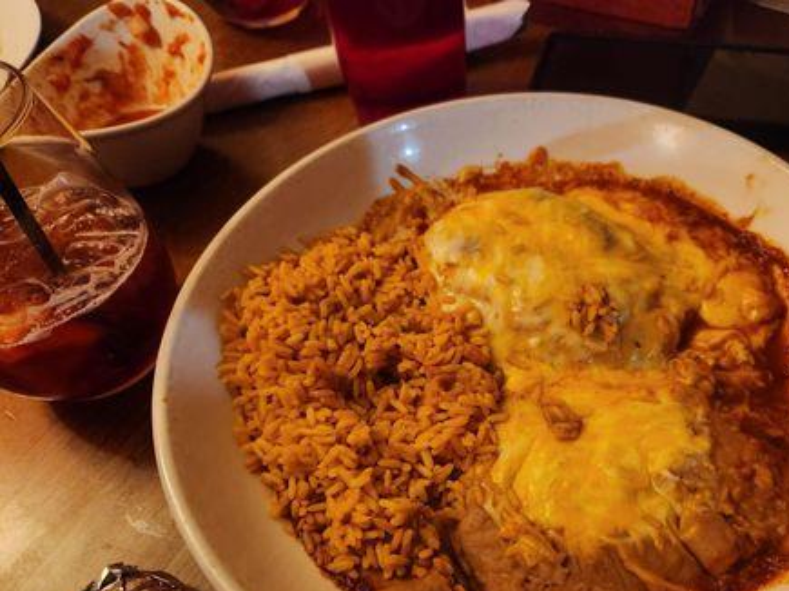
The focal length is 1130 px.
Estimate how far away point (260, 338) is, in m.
0.46
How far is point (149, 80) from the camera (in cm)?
59.2
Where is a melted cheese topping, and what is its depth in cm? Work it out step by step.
Position in the image: (577, 381)
Endpoints: (548, 193), (639, 533)
Size in pixels = √((639 − 548)² + (533 − 193)²) = 352 px
Actual size ≈ 14.7 cm
Distance = focal length × actual size ÷ size in pixels = 1130 × 14.7 ÷ 352 = 47.2 cm
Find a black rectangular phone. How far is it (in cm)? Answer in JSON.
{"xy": [695, 80], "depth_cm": 58.7}
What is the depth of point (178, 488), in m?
0.42
